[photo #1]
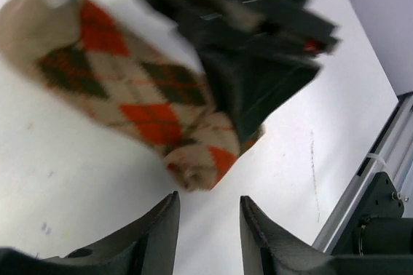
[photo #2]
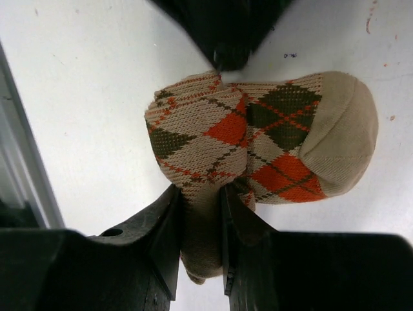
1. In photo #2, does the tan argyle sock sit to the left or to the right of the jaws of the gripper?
right
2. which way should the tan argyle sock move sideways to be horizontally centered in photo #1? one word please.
right
